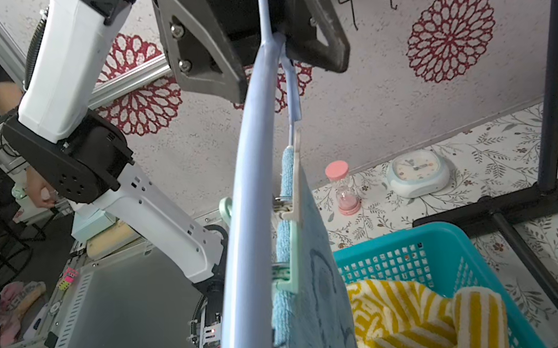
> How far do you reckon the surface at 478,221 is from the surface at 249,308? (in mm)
roughly 603 millimeters
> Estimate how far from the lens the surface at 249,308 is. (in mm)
roughly 83 millimeters
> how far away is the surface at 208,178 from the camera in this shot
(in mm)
roughly 857 millimeters
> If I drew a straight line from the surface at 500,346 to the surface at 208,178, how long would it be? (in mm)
roughly 644 millimeters
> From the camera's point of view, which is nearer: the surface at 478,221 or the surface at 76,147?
the surface at 76,147
